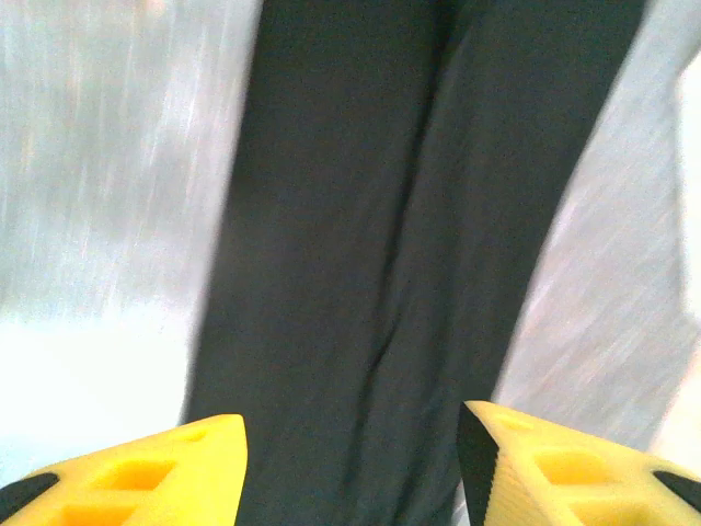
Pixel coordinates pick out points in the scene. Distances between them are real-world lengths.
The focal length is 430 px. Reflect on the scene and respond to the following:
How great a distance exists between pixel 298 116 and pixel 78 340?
0.14m

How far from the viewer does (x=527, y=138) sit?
0.28 meters

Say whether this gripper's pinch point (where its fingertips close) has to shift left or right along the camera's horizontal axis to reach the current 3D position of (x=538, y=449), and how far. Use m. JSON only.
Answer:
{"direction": "right", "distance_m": 0.031}

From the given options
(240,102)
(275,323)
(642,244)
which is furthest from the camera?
(642,244)

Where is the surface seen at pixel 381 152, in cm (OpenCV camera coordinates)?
(2.0, -6.0, 23.2)

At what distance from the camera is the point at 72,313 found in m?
0.18

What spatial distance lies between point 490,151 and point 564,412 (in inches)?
11.33

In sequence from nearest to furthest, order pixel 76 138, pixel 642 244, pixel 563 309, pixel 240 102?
1. pixel 76 138
2. pixel 240 102
3. pixel 563 309
4. pixel 642 244

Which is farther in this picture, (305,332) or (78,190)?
(305,332)

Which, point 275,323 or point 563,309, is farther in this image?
point 563,309

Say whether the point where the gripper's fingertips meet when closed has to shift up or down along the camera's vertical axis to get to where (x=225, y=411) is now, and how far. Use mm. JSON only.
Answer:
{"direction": "down", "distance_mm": 46}

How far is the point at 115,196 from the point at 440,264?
188 millimetres

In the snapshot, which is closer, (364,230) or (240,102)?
(240,102)

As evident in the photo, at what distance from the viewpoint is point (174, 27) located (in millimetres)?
170

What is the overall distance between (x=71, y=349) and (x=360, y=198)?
0.15 metres

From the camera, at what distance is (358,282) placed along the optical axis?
0.25 m

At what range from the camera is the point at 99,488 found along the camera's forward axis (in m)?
0.07

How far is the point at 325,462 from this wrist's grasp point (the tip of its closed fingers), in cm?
21.3

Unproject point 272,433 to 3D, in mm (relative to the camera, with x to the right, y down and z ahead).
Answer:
(-43, 100, 255)

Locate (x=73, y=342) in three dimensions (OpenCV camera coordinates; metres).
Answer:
(-0.119, 0.034, 0.188)

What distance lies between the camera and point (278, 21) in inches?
7.37

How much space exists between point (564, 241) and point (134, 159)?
0.30m

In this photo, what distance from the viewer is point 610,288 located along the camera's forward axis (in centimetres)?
38.6

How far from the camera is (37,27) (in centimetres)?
15.1

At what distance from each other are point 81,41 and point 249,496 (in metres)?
0.25

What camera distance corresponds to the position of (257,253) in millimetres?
216

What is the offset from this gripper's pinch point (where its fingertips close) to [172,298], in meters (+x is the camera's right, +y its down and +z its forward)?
(-0.083, -0.018, 0.109)
